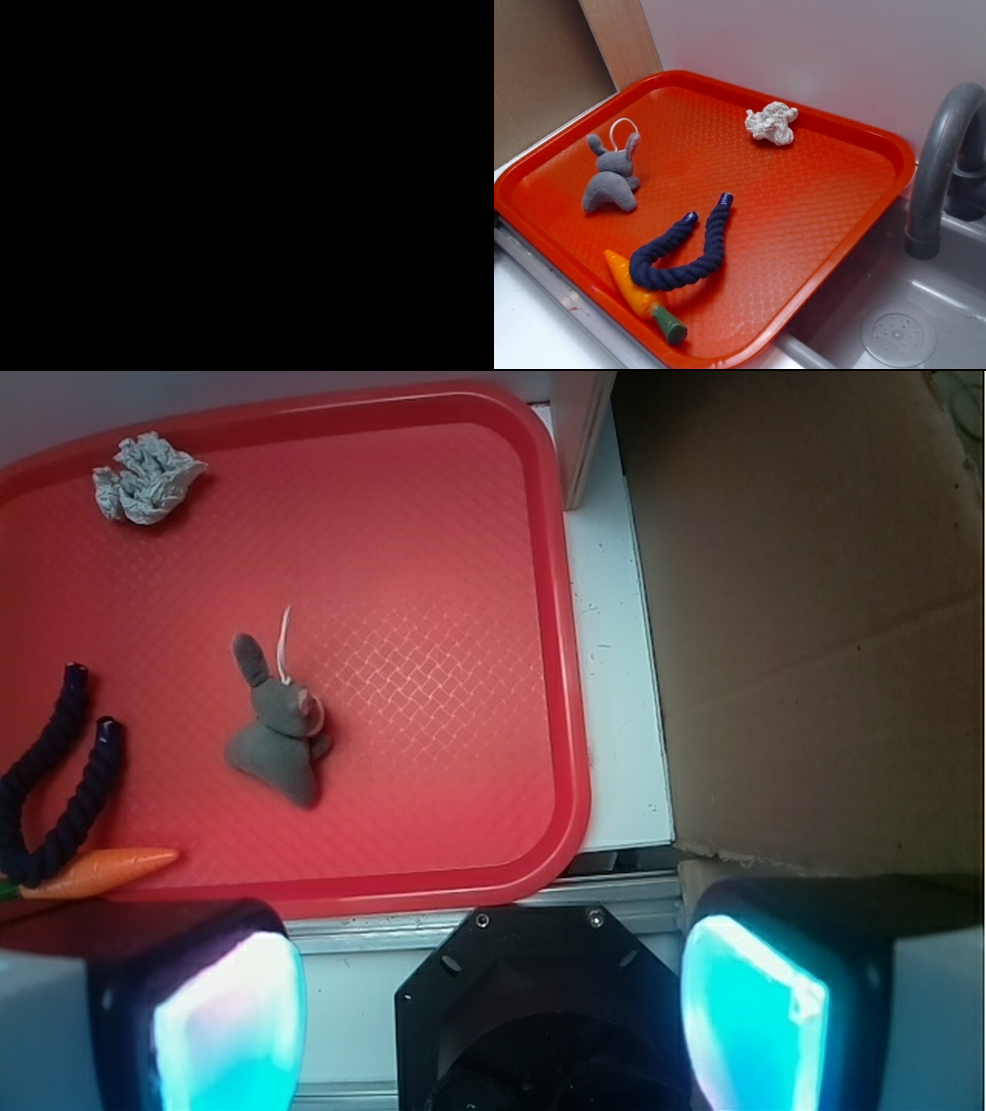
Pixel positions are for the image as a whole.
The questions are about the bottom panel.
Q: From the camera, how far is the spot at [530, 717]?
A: Around 29.6 cm.
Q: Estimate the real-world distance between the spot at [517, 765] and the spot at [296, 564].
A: Close to 18.1 cm.
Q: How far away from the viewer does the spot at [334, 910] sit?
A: 27.8 cm from the camera.
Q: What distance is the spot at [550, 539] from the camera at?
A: Approximately 29.4 cm.
